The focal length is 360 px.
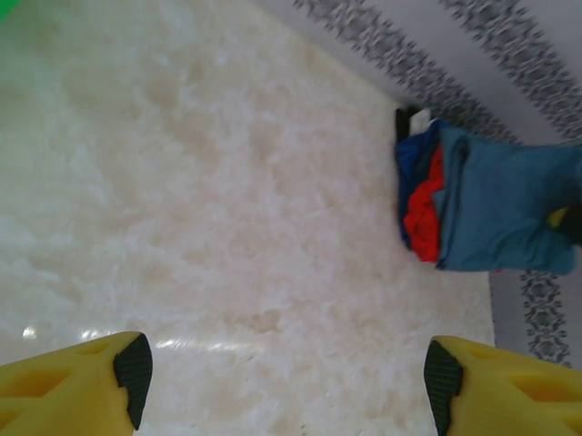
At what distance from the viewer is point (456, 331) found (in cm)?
65.7

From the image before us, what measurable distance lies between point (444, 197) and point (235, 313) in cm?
36.5

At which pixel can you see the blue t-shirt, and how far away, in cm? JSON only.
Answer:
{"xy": [509, 213], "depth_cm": 58.2}

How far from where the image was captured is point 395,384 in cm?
52.4

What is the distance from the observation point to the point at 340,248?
508mm

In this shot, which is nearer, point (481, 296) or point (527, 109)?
point (527, 109)

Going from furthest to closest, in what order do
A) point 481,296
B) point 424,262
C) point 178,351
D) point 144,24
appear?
1. point 481,296
2. point 424,262
3. point 144,24
4. point 178,351

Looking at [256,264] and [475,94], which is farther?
[475,94]

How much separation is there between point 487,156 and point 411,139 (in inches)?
5.04

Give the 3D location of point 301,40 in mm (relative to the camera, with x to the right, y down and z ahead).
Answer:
(25, -276, 543)

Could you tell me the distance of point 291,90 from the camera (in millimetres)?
509

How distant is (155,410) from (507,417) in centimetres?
32.9

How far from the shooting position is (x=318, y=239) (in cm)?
48.5

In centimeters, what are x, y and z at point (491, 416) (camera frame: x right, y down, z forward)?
(3.9, 3.7, 6.6)

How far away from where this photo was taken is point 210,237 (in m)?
0.39

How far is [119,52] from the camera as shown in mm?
363

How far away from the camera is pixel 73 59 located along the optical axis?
33.3 centimetres

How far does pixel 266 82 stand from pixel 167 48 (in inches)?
5.37
